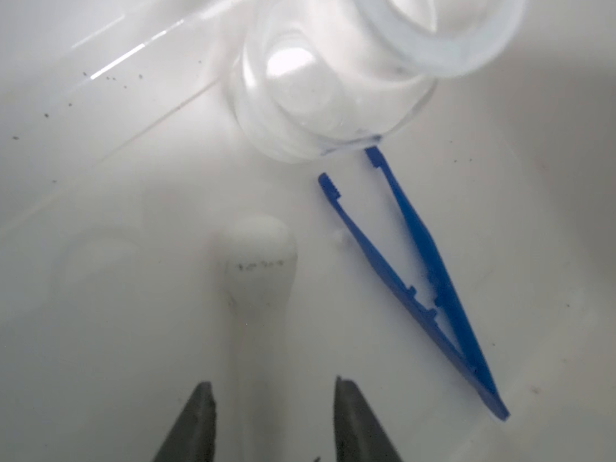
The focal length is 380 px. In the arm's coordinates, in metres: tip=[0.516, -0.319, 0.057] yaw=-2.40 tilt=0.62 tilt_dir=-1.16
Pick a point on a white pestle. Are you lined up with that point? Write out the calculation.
White pestle: pixel (256, 243)
Going straight down, the gripper lands at: (250, 366)
Error right in the picture: about 0.001 m
Error up in the picture: about 0.037 m
Picture right, in the arm's axes = (cos(yaw), sin(yaw)) = (cos(-2.40), sin(-2.40)) = (-0.737, -0.675)
Picture up, in the arm's axes = (-sin(yaw), cos(yaw)) = (0.675, -0.737)
Move = error right * picture right + error up * picture up = 0.001 * (-0.737, -0.675) + 0.037 * (0.675, -0.737) = (0.024, -0.028) m
Target = tip + move = (0.516, -0.319) + (0.024, -0.028) = (0.540, -0.347) m
Distance to move = sqrt(0.024^2 + (-0.028)^2) = 0.037 m
Lined up (within 0.02 m)? 0.037 >= 0.02, so no
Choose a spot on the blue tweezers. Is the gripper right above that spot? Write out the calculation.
Blue tweezers: pixel (468, 359)
Going straight down, the gripper lands at: (250, 366)
Error right in the picture: about 0.084 m
Error up in the picture: about -0.005 m
Picture right, in the arm's axes = (cos(yaw), sin(yaw)) = (cos(-2.40), sin(-2.40)) = (-0.737, -0.675)
Picture up, in the arm's axes = (-sin(yaw), cos(yaw)) = (0.675, -0.737)
Move = error right * picture right + error up * picture up = 0.084 * (-0.737, -0.675) + (-0.005) * (0.675, -0.737) = (-0.065, -0.053) m
Target = tip + move = (0.516, -0.319) + (-0.065, -0.053) = (0.451, -0.372) m
Distance to move = sqrt((-0.065)^2 + (-0.053)^2) = 0.084 m
Lined up (within 0.02 m)? 0.084 >= 0.02, so no
